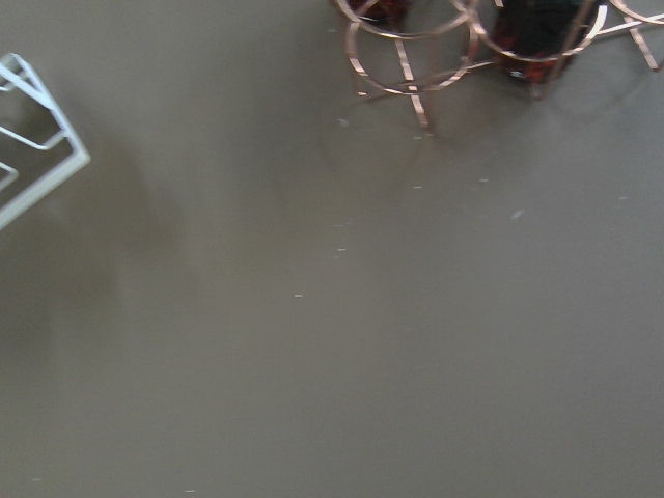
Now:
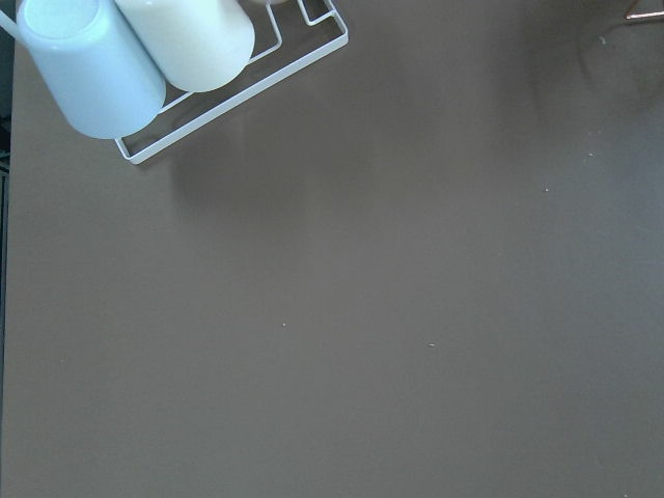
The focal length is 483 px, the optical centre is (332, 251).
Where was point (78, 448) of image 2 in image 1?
out of view
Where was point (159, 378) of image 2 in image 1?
out of view
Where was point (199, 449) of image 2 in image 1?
out of view
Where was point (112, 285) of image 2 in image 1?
out of view
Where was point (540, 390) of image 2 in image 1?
out of view
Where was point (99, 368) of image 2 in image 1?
out of view
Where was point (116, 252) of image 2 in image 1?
out of view
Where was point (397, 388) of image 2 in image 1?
out of view
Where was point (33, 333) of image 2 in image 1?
out of view
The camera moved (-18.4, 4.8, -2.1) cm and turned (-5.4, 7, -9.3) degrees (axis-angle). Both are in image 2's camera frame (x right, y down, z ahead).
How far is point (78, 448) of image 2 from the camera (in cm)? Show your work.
Match in image 1: out of view, so can't triangulate
Depth ≈ 40.6 cm
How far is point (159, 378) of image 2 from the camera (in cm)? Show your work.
Match in image 1: out of view, so can't triangulate
Depth ≈ 41.0 cm
